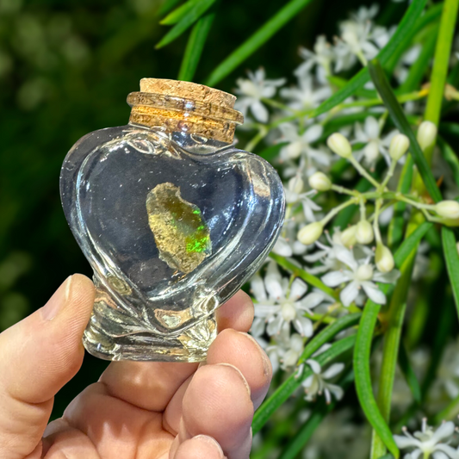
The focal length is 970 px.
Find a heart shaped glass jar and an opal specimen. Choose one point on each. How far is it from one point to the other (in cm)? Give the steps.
Heart shaped glass jar: at (169, 220), depth ~ 19.2 cm
Opal specimen: at (177, 228), depth ~ 19.2 cm
Difference across the image ~ 0.2 cm
Depth difference = 19.2 - 19.2 = 0.0 cm
Total distance = sqrt(difference across the image**2 + depth difference**2) = sqrt(0.2**2 + 0.0**2) = 0.2 cm
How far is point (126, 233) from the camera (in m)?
0.191
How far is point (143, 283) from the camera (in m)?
0.195
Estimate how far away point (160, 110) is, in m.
0.191
